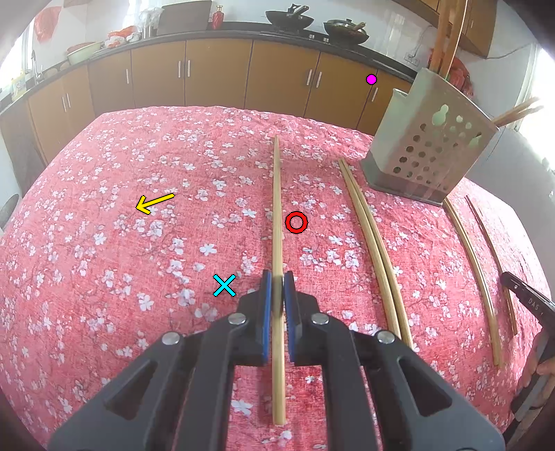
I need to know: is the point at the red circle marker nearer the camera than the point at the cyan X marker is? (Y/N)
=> N
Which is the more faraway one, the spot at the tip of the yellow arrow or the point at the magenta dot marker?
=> the point at the magenta dot marker
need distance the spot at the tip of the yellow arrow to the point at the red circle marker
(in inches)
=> 5.1 in
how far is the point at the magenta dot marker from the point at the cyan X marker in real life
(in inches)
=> 56.4 in
